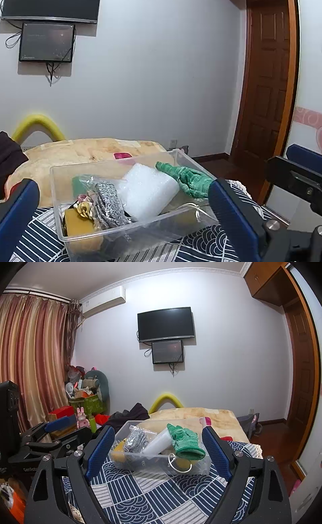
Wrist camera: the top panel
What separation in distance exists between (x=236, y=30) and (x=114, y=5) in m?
1.473

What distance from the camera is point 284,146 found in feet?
4.219

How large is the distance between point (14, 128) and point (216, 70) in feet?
6.543

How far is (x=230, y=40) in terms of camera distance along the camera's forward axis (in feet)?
6.936

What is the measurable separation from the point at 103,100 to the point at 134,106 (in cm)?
28.0

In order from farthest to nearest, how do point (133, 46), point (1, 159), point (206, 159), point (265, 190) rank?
1. point (206, 159)
2. point (133, 46)
3. point (265, 190)
4. point (1, 159)

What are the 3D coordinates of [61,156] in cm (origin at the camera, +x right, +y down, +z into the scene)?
(-36.0, 9.6, 68.7)

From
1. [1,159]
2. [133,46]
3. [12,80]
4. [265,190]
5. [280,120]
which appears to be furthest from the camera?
[280,120]

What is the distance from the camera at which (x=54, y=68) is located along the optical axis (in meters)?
1.316

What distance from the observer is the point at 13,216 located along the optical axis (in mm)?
65

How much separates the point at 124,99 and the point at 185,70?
664mm

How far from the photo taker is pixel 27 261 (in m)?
0.193

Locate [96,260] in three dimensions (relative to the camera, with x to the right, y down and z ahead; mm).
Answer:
(-76, 172, 224)

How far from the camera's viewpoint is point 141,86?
1.723 meters

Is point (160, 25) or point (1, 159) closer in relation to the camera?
point (1, 159)

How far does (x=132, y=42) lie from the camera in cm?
156.8

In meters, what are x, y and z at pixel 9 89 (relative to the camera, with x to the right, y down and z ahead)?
(-1.079, -0.294, 1.176)

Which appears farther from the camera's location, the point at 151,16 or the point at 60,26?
the point at 151,16

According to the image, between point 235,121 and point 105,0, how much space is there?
1911mm

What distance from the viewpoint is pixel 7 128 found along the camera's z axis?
1240 millimetres

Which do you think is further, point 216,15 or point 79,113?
point 216,15

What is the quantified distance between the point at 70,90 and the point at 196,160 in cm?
153.1

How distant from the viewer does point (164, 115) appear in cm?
193.0
